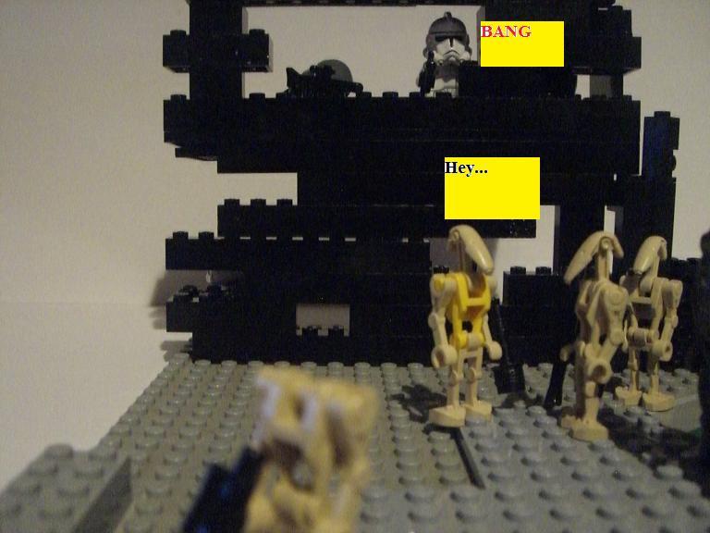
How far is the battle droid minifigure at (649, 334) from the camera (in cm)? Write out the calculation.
Edges: (657, 235), (647, 410)
Actual size: about 4.3 cm
Apparent size = sqrt((657 - 647)^2 + (410 - 235)^2) = 175 px
Focal length: about 780 px
Distance from the camera = focal length * actual size / apparent size = 780 * 4.3 / 175 = 19.2 cm
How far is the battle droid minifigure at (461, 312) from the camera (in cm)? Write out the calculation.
Edges: (459, 224), (462, 426)
Actual size: about 4.7 cm
Apparent size = sqrt((462 - 459)^2 + (426 - 224)^2) = 202 px
Distance from the camera = focal length * actual size / apparent size = 780 * 4.7 / 202 = 18.1 cm
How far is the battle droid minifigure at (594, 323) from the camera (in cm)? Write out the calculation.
Edges: (598, 231), (591, 442)
Actual size: about 4.7 cm
Apparent size = sqrt((598 - 591)^2 + (442 - 231)^2) = 211 px
Distance from the camera = focal length * actual size / apparent size = 780 * 4.7 / 211 = 17.4 cm
